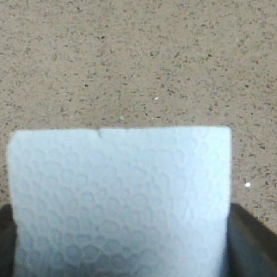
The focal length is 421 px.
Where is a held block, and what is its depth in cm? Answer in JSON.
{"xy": [118, 231], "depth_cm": 9.9}
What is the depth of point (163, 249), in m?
0.099
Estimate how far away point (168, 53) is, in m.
0.302
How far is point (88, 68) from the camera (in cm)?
30.6
